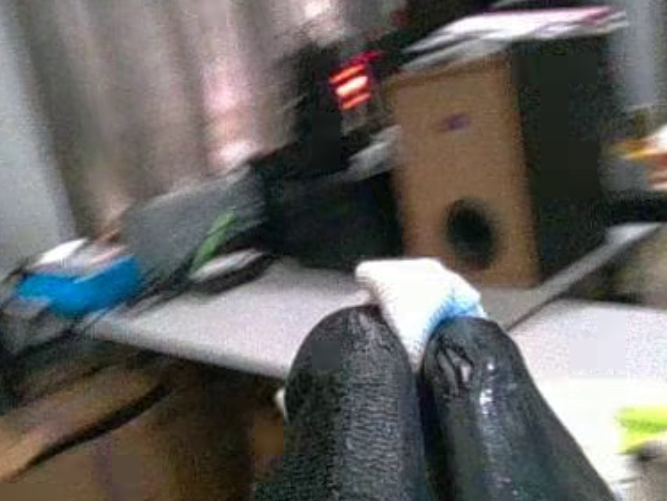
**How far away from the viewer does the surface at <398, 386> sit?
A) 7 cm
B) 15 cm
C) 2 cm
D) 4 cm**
A

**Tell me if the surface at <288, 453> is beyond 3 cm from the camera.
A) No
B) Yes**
B

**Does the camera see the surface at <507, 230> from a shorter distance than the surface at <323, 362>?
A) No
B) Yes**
A

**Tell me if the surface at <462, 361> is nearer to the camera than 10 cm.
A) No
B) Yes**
B

